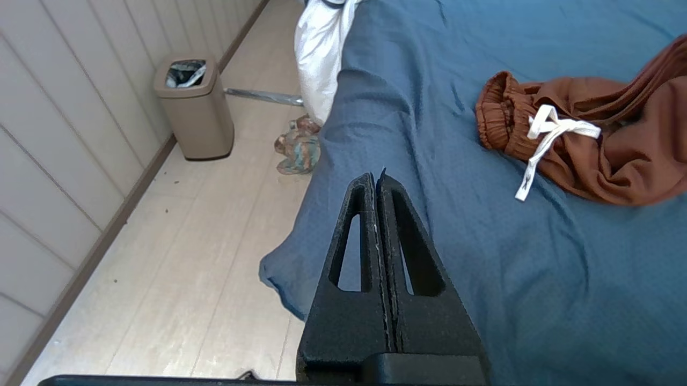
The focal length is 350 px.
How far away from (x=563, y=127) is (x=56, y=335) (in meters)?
1.136

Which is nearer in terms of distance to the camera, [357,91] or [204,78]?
[357,91]

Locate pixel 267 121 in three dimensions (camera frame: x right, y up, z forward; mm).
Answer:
(-285, 286, 1302)

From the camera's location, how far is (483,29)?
659 millimetres

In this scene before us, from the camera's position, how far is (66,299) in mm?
883

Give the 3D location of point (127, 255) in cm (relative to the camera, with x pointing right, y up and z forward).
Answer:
(-59.4, -15.5, 96.0)

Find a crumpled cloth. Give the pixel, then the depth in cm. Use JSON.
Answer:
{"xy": [297, 147], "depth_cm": 116.5}

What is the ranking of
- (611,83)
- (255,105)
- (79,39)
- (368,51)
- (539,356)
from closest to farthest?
(539,356)
(611,83)
(368,51)
(79,39)
(255,105)

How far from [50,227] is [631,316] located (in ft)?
3.560

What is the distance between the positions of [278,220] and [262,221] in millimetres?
47

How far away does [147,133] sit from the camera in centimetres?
108.2

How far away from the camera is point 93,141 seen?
88.8 cm

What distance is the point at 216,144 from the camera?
1147mm

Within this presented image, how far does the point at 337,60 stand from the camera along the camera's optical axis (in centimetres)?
89.7

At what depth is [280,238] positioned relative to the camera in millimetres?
1010

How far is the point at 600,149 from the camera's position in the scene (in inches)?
15.51

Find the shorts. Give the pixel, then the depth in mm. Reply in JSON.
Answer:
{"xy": [606, 145], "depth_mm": 391}

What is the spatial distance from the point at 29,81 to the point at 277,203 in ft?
2.048

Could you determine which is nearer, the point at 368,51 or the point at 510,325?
the point at 510,325
